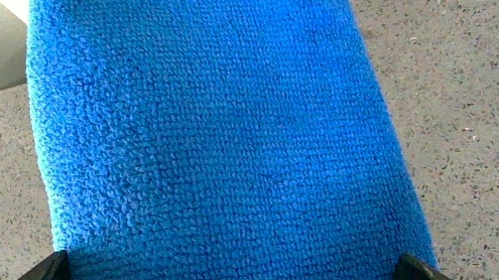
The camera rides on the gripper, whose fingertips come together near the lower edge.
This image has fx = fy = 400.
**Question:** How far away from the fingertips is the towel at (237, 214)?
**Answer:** Approximately 1.5 cm.

